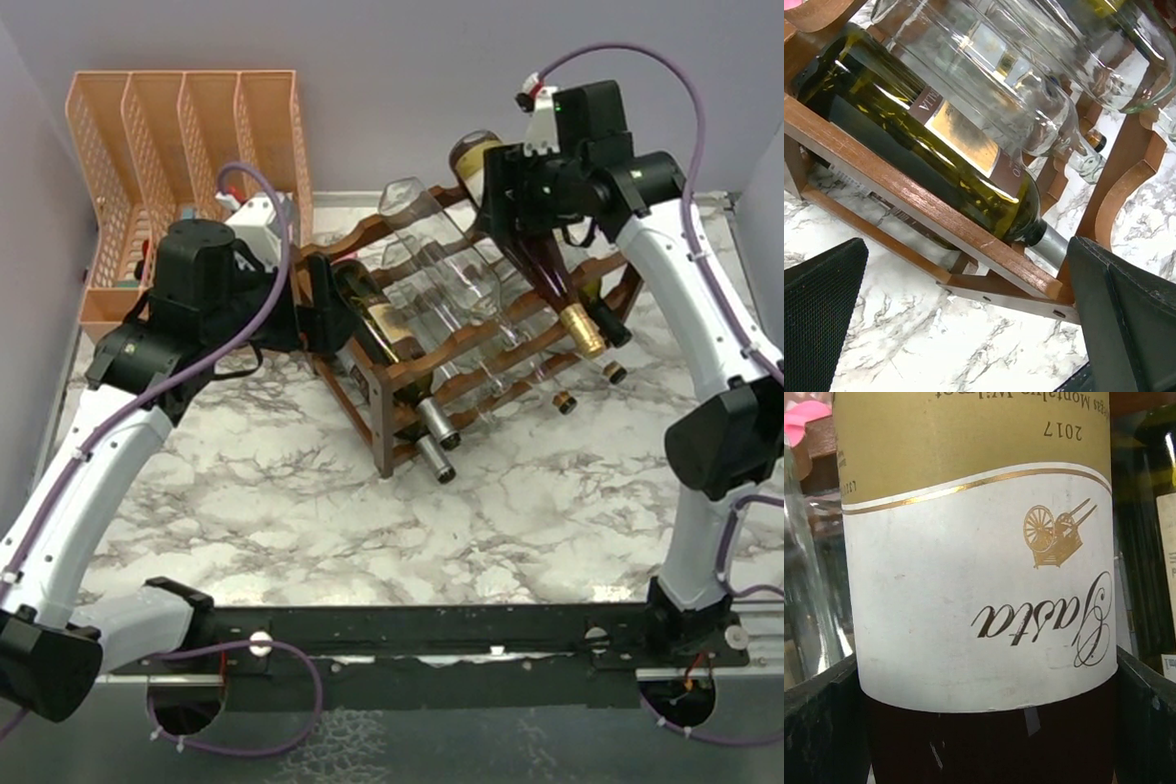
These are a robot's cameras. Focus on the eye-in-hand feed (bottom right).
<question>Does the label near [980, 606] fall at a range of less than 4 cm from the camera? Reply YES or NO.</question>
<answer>NO</answer>
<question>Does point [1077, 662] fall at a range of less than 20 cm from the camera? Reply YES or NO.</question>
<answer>YES</answer>
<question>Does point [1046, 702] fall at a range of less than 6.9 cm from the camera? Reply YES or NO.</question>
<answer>NO</answer>
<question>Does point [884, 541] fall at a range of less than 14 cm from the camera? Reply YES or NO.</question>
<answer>YES</answer>
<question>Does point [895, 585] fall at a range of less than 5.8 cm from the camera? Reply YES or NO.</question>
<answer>NO</answer>
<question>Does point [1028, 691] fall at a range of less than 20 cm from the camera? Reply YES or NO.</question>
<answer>YES</answer>
